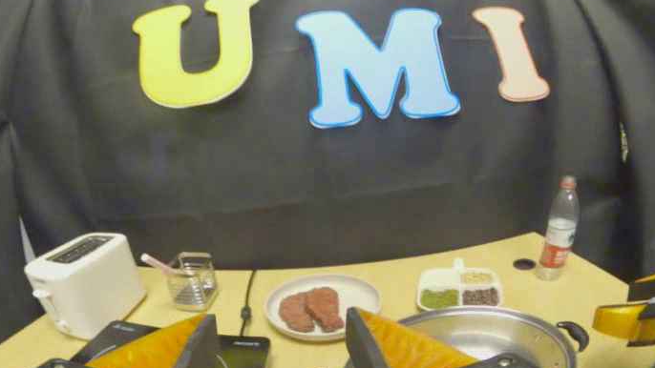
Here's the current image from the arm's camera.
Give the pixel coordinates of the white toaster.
(85, 284)
